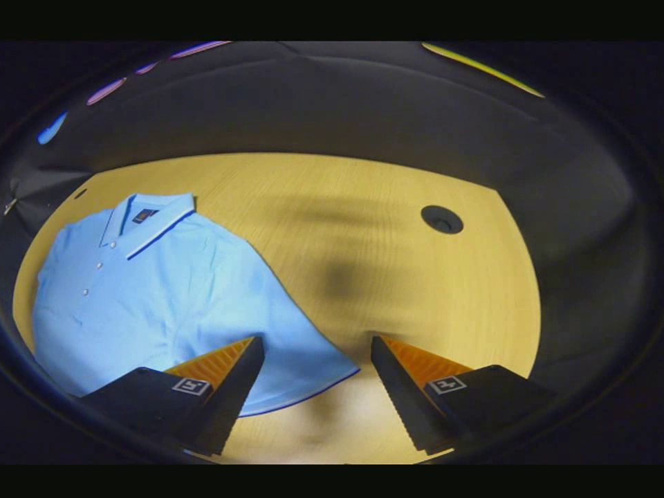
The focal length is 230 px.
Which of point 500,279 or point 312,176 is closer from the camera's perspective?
point 500,279

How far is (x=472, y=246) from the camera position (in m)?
0.274

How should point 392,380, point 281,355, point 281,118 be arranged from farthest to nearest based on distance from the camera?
point 281,118 → point 281,355 → point 392,380

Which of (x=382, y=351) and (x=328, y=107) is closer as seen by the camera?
(x=382, y=351)

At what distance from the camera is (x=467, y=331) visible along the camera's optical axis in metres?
0.196

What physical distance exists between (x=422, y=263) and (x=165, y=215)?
0.343 metres

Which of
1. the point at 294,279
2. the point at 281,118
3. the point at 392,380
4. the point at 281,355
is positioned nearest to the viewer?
the point at 392,380

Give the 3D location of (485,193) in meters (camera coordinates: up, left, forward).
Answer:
(0.132, -0.322, 0.366)

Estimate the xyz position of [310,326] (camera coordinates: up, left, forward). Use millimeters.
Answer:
(-76, 18, 180)

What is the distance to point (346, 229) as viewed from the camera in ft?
0.886

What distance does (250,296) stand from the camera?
191 millimetres

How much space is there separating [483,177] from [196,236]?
50.7 centimetres

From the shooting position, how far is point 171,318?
16.9cm

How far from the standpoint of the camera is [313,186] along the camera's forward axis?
12.45 inches

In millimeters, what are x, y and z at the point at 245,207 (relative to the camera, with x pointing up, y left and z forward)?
(64, 117, 278)

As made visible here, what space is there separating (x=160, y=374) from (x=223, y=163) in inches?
15.61

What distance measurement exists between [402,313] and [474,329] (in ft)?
0.316

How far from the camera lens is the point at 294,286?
0.707ft

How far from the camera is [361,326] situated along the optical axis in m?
0.195

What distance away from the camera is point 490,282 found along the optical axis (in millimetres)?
238

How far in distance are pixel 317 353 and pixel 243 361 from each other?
7.5 cm

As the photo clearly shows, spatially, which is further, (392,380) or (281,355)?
(281,355)

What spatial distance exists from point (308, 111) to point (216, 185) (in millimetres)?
200
